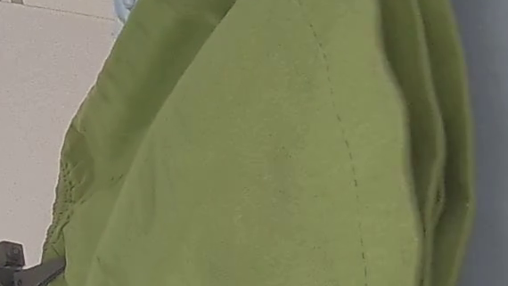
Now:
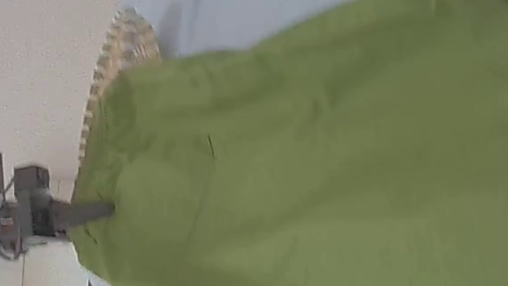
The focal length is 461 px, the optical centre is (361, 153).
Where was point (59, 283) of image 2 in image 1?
out of view
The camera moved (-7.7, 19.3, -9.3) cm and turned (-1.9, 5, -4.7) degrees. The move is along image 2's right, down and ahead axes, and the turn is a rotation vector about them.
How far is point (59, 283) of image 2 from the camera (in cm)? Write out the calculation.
Match in image 1: out of view, so can't triangulate
Estimated depth ≈ 303.2 cm
